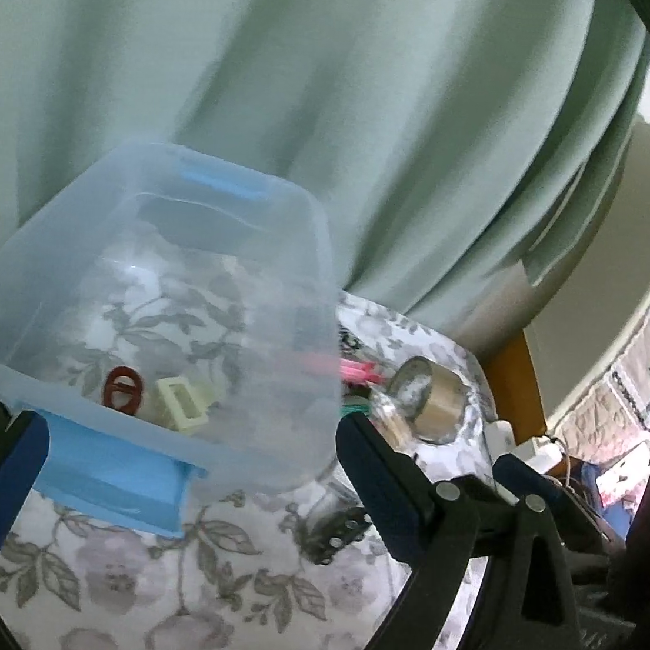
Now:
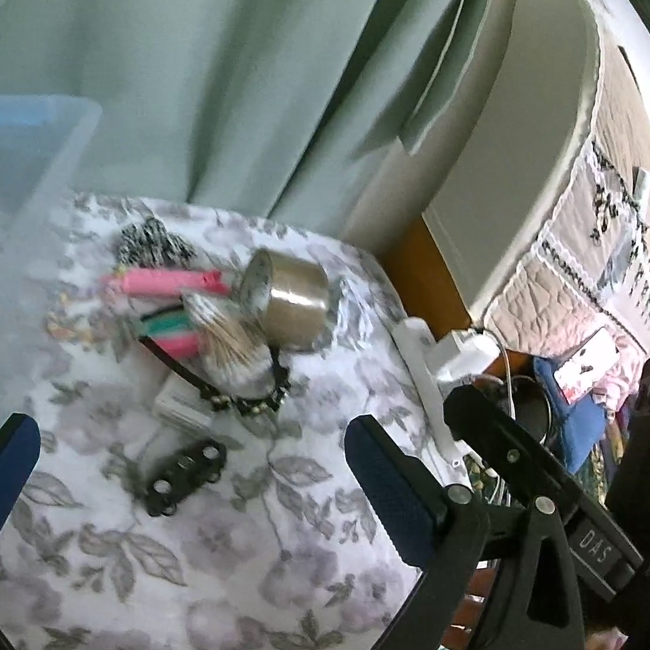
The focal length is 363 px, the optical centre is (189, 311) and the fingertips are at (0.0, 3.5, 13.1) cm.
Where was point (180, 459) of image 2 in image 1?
[346, 521]
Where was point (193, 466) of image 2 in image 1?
[355, 527]
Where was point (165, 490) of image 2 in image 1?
[337, 544]
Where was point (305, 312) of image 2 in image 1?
[445, 415]
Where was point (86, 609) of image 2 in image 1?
[250, 638]
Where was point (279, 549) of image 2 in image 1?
[391, 596]
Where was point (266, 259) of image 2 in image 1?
[423, 365]
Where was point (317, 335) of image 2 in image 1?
[447, 433]
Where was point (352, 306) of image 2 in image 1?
[473, 412]
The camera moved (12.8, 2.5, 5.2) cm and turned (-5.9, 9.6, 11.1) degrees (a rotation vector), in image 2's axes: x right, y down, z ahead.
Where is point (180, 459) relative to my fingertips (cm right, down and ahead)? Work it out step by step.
In image 1: (346, 521)
Lens distortion: too large to triangulate
Depth by eye ≈ 24.4 cm
Right of the camera ≈ -0.7 cm
Down from the camera ≈ 10.6 cm
From the fingertips = (right, down, depth) - fingertips = (-0.7, 10.6, 24.4) - (0.0, 3.5, 13.1) = (-0.7, 7.1, 11.3) cm
Is that point where the fingertips would close? no
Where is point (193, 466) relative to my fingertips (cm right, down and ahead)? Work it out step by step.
In image 1: (355, 527)
Lens distortion: too large to triangulate
Depth by eye ≈ 23.8 cm
Right of the camera ≈ 0.3 cm
Down from the camera ≈ 10.8 cm
From the fingertips = (right, down, depth) - fingertips = (0.3, 10.8, 23.8) - (0.0, 3.5, 13.1) = (0.3, 7.3, 10.7) cm
Is that point where the fingertips would close? no
